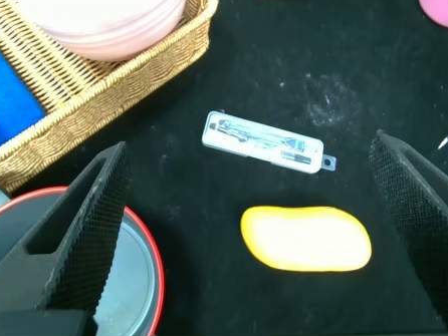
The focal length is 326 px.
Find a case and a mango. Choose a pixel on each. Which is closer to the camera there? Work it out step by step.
Case: at (262, 143), depth ≈ 33.4 cm
Mango: at (306, 239), depth ≈ 27.8 cm
Compare the depths: 27.8 < 33.4
Closer to the camera: mango
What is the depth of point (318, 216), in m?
0.290
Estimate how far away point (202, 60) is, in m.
0.362
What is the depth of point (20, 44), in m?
0.325
